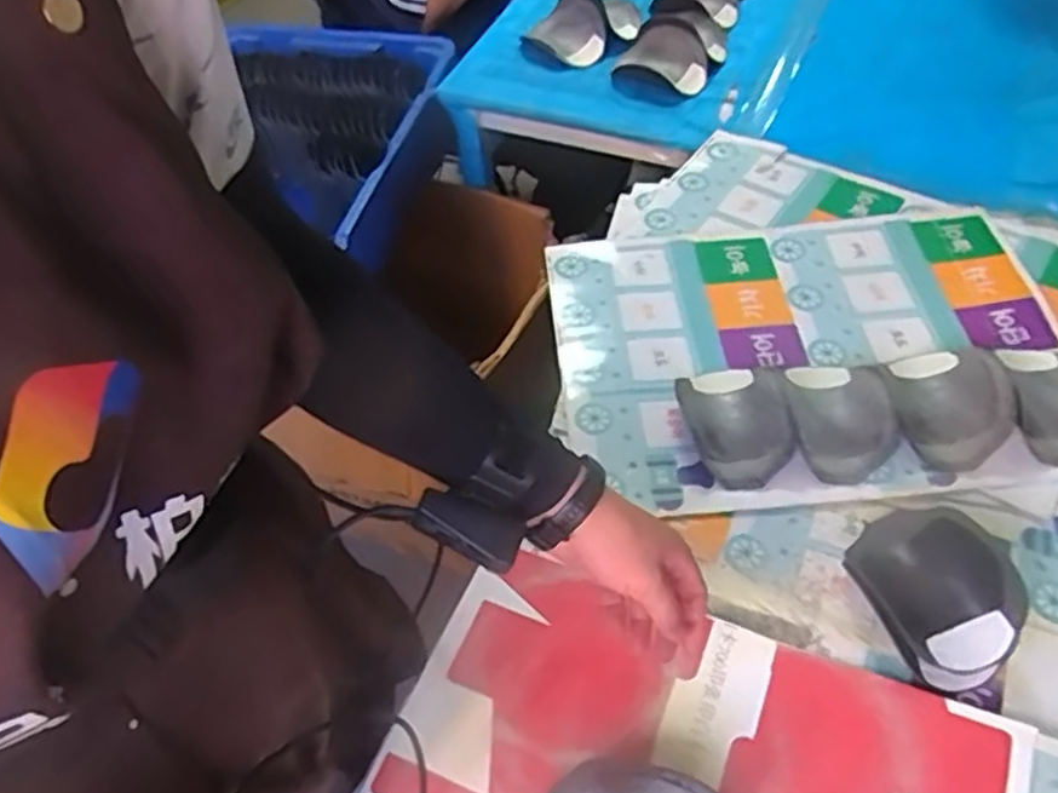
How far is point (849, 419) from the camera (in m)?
0.81
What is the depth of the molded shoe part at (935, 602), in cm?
67.3
